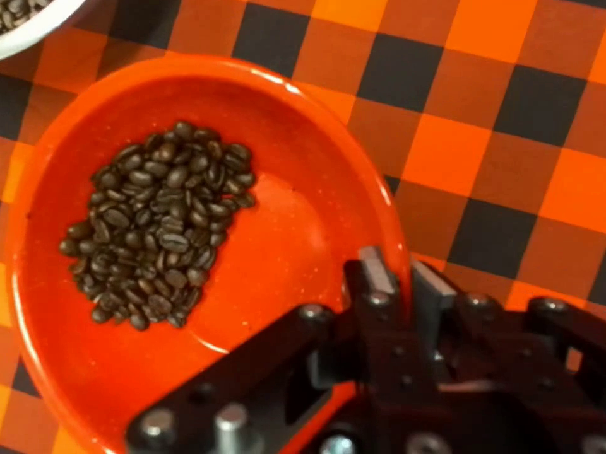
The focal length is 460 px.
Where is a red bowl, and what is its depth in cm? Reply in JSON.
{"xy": [105, 367], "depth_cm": 19.5}
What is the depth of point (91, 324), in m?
0.20
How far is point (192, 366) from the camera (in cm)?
20.9
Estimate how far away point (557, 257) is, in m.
0.27
